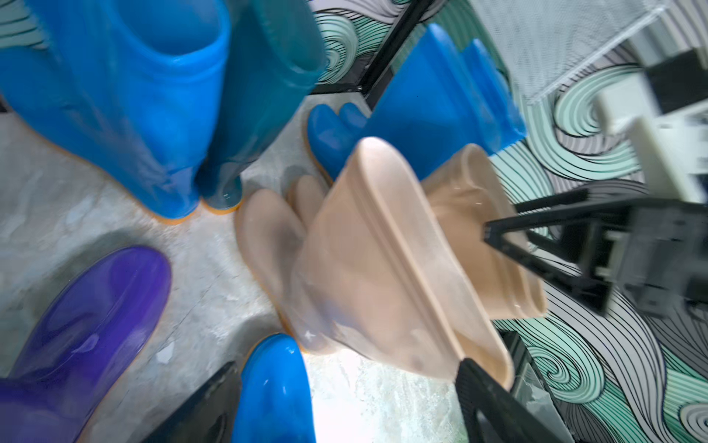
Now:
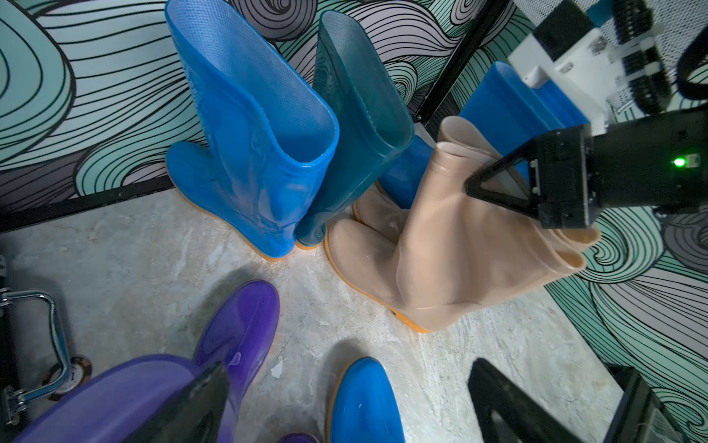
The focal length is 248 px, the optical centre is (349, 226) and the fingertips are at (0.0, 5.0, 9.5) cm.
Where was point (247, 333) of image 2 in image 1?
[115, 311]
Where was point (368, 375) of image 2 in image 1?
[282, 350]
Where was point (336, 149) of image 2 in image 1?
[228, 57]
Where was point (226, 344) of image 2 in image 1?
[79, 323]
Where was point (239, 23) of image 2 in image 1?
out of view
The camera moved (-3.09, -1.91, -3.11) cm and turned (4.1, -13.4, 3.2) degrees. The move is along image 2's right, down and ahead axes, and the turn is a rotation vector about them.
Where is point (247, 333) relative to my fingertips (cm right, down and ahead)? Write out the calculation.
Match in image 1: (115, 311)
Lens distortion: small
Corrected for the turn = (115, 311) rotated by (-4.1, 13.4, -3.2) degrees = (206, 326)
Parallax in x = 206 − 247 = -41 px
Pixels from centre = 206 − 349 = -143 px
Depth = (focal length × move right − pixels from centre × move ahead) ÷ parallax = (248 × (-3.09) − (-143) × (-3.11)) ÷ (-41) = (-766.32 − 444.73) ÷ (-41) = -1211.05 ÷ (-41) = 29.5 cm
Right of the camera ≈ -12.1 cm
Down from the camera ≈ 12.0 cm
From the fingertips = (right, down, depth) − fingertips = (-12.1, 12.0, 29.5) − (0.0, 5.0, 9.5) = (-12.1, 7.0, 20.0) cm
Between the fingers? no
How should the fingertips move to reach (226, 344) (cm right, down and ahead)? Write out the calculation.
Match in image 1: (79, 323)
Lens distortion: small
Corrected for the turn = (79, 323) rotated by (-4.1, 13.4, -3.2) degrees = (181, 335)
Parallax in x = 181 − 226 = -45 px
Pixels from centre = 181 − 349 = -168 px
Depth = (focal length × move right − pixels from centre × move ahead) ÷ parallax = (248 × (-3.09) − (-168) × (-3.11)) ÷ (-45) = (-766.32 − 522.48) ÷ (-45) = -1288.8 ÷ (-45) = 28.6 cm
Right of the camera ≈ -14.2 cm
Down from the camera ≈ 12.8 cm
From the fingertips = (right, down, depth) − fingertips = (-14.2, 12.8, 28.6) − (0.0, 5.0, 9.5) = (-14.2, 7.8, 19.1) cm
Between the fingers? no
